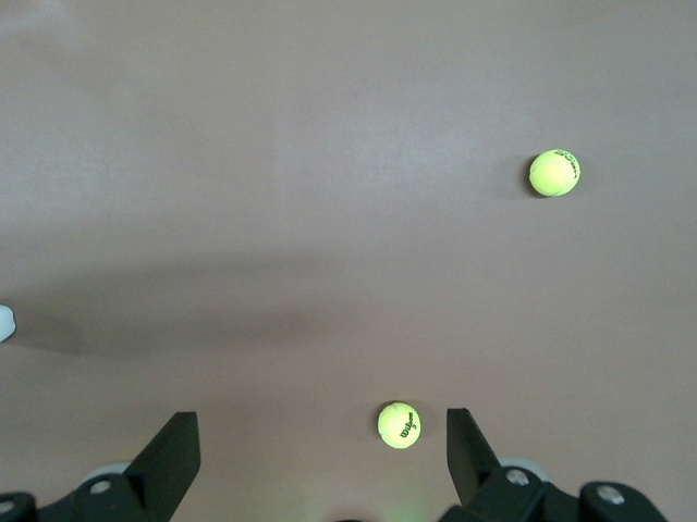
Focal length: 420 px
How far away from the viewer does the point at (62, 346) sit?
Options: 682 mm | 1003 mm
682 mm
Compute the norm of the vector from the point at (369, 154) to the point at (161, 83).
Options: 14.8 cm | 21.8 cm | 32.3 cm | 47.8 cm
32.3 cm
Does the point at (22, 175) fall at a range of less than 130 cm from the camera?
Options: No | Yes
Yes
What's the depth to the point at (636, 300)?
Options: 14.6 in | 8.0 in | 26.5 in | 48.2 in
26.5 in
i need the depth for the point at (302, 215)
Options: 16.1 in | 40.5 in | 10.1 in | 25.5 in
25.5 in
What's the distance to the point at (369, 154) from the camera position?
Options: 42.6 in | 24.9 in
24.9 in
